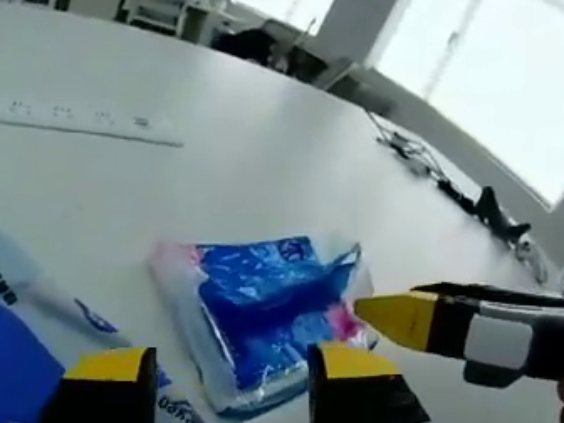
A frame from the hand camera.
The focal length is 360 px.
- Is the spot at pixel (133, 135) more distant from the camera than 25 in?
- No
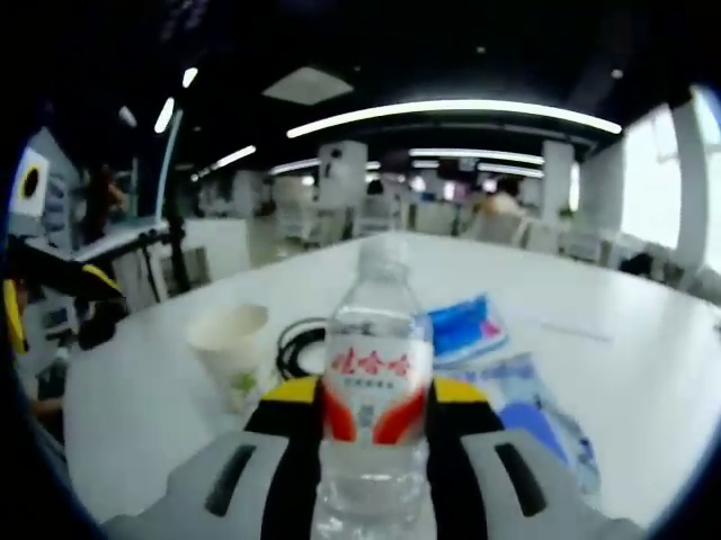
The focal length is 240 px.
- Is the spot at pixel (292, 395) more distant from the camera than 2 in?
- Yes
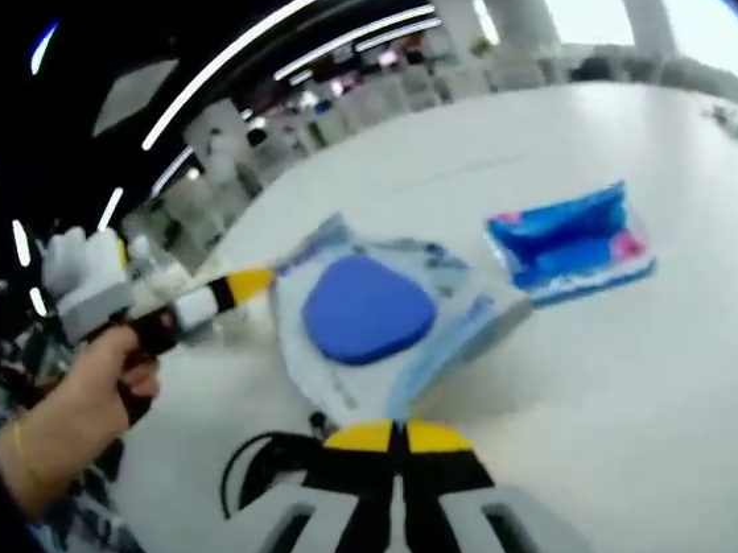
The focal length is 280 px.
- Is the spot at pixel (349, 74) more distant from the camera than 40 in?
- Yes
